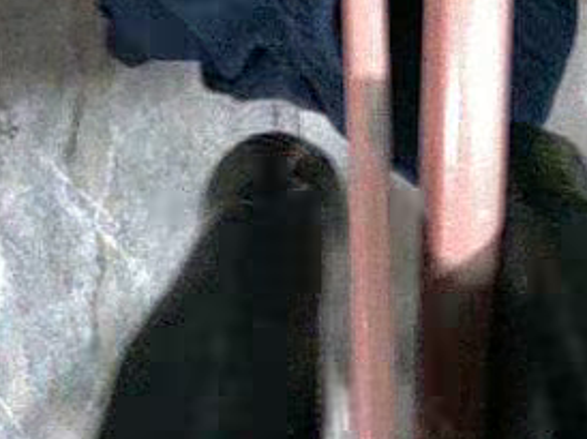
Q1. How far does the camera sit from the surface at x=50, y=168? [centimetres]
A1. 76.6cm

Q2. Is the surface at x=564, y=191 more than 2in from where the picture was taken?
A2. Yes

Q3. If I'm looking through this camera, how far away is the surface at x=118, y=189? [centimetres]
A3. 76.0cm

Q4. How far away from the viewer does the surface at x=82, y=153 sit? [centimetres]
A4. 76.7cm

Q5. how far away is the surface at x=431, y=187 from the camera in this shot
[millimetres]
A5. 74mm

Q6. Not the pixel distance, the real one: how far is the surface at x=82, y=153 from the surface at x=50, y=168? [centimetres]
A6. 3.0cm

